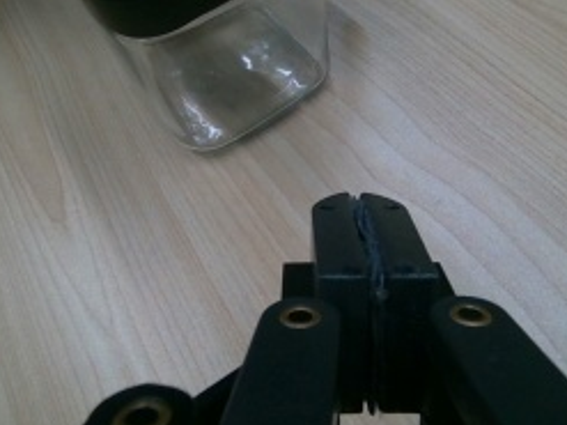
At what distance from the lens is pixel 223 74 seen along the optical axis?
0.707 ft

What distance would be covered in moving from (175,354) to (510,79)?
0.163 metres

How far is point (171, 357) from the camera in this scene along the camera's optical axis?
16.6 centimetres

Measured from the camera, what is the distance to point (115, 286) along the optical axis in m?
0.182

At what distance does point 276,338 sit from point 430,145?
0.138m

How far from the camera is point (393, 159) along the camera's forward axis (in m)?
0.186

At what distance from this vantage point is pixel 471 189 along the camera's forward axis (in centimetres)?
17.5

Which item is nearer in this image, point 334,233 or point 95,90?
point 334,233

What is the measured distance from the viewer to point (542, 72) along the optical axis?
0.631 ft

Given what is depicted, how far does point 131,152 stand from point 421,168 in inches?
4.59

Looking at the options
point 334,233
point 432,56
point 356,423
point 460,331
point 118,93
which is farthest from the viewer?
point 118,93

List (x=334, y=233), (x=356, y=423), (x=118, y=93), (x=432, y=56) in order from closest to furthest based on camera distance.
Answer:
(x=334, y=233), (x=356, y=423), (x=432, y=56), (x=118, y=93)

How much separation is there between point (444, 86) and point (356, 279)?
0.474 feet

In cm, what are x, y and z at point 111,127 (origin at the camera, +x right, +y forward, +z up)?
(-7.3, 21.8, 3.7)

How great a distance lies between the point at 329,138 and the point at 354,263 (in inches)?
4.71

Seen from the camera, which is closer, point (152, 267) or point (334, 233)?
point (334, 233)

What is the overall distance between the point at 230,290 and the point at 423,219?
0.234 ft

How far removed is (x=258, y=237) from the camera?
18.1 cm

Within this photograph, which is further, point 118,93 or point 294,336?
point 118,93

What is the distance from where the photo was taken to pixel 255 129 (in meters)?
0.203

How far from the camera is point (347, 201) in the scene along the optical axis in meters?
0.116

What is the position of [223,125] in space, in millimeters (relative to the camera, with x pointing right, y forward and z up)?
(-24, 206, 36)

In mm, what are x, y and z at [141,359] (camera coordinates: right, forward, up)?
(-46, 168, -48)
